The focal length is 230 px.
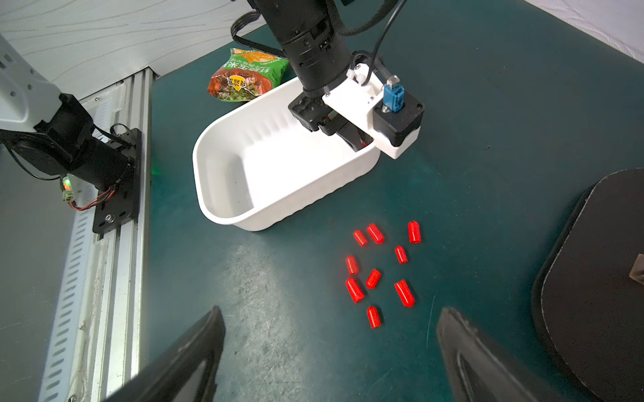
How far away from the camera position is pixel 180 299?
0.296m

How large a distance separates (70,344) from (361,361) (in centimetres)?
37.8

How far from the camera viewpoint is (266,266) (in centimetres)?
29.3

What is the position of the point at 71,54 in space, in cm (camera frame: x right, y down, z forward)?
(-57.9, -29.9, 51.1)

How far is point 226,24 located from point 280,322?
64.8 cm

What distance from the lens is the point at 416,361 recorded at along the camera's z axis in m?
0.221

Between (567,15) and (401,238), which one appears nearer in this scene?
(401,238)

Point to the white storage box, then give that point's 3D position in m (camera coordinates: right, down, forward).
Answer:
(223,195), at (-0.149, -0.001, 0.324)

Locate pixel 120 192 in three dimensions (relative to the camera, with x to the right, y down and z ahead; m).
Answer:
(-0.354, -0.006, 0.386)

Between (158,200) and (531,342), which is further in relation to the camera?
(158,200)

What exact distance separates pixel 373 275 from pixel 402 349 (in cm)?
7.1

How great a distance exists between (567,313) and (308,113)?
0.300 m

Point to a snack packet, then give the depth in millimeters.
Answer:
(243, 80), 392 millimeters

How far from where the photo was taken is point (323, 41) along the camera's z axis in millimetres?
201

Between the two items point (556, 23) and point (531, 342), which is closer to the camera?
point (531, 342)

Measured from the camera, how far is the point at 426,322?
234mm

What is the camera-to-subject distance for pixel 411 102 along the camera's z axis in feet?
0.627

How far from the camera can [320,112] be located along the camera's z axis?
244 mm

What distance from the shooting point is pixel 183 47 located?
22.49 inches
